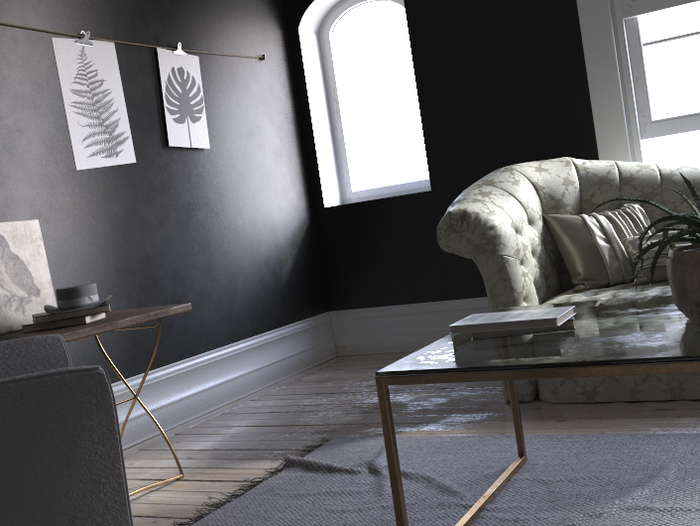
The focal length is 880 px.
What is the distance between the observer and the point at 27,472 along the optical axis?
1.20m

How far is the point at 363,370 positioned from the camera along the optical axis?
566 cm

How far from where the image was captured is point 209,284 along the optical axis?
5.17 metres

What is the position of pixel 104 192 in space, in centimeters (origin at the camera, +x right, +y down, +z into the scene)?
(-126, -36, 444)

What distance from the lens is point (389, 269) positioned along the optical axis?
244 inches

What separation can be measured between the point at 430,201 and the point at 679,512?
12.0 feet

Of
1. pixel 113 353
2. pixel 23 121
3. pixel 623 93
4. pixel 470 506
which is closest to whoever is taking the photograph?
pixel 470 506

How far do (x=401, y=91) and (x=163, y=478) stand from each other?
3652mm

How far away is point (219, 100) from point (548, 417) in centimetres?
287

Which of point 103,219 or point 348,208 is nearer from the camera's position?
point 103,219

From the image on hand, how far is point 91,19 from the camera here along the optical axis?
448cm

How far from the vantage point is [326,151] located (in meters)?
6.50

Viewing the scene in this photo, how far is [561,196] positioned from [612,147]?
820 millimetres

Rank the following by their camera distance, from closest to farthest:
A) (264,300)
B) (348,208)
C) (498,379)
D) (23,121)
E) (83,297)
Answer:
(498,379), (83,297), (23,121), (264,300), (348,208)

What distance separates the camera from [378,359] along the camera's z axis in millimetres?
6000

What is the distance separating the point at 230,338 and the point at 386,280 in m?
1.39

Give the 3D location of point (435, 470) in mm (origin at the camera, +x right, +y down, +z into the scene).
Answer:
(311, 758, 3253)

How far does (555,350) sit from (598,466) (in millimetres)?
1044

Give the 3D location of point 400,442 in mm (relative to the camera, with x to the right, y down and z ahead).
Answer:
(208, 751, 3726)

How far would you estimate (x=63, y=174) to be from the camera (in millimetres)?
4189

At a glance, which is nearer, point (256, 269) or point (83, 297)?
point (83, 297)

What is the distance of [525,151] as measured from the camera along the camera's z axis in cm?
570

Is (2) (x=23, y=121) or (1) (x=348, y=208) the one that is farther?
(1) (x=348, y=208)
